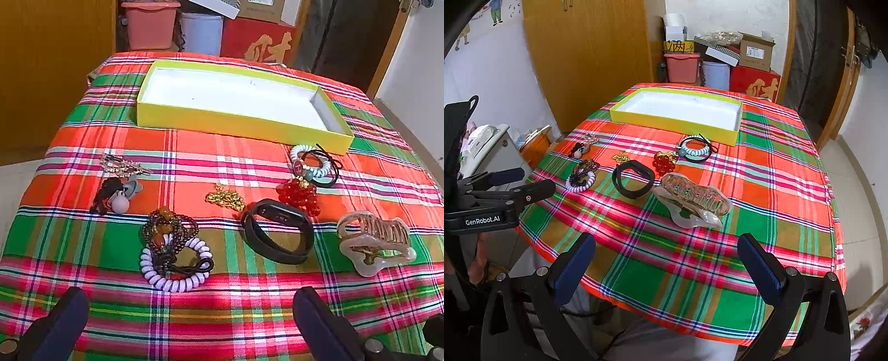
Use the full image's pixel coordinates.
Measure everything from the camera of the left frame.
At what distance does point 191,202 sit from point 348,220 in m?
0.144

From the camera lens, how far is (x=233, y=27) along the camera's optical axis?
3.642 ft

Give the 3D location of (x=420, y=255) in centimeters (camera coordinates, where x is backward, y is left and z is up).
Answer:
(-25.3, -24.4, -7.9)

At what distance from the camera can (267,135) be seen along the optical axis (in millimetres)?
328

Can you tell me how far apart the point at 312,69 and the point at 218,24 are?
3.812ft

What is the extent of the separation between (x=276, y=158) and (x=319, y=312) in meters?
0.239

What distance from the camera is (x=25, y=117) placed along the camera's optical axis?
29.32 inches

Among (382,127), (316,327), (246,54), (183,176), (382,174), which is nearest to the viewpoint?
(316,327)

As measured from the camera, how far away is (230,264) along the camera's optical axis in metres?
0.206

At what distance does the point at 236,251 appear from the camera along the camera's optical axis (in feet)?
0.708

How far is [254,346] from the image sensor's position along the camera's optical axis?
0.529 feet

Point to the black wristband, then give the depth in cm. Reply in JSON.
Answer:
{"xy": [277, 229], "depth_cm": 24.0}

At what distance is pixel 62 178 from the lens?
233 millimetres

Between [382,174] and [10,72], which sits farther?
[10,72]

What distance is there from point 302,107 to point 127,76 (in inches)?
11.58

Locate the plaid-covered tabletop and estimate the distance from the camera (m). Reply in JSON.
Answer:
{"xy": [195, 358], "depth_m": 0.148}

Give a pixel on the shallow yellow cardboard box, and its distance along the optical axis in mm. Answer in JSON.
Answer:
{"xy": [241, 116], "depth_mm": 306}

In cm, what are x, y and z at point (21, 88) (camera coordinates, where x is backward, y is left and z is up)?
(-66.5, 63.5, 32.5)

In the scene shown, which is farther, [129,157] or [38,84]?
[38,84]

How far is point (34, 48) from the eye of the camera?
0.597m
